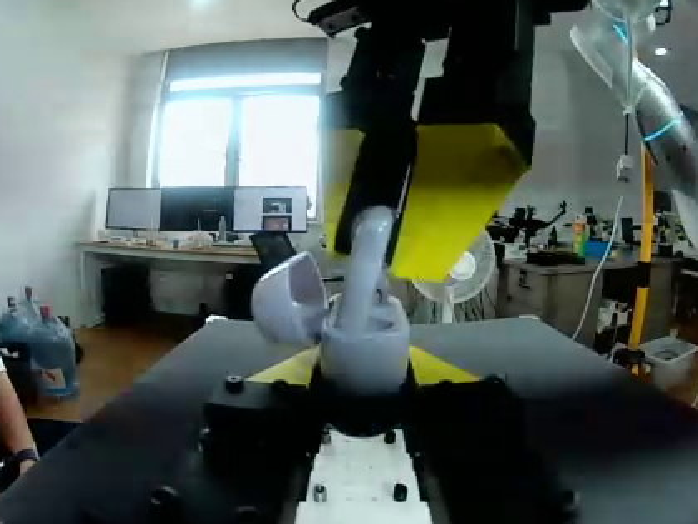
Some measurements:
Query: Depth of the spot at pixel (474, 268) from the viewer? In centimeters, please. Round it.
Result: 109 cm
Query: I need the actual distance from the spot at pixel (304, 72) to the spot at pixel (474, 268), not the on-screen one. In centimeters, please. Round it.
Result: 233 cm
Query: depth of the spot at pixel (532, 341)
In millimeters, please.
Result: 541 mm
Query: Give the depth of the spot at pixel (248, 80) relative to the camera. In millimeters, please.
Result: 2644 mm
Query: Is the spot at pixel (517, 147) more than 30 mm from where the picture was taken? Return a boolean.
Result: true
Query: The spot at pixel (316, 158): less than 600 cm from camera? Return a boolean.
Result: true
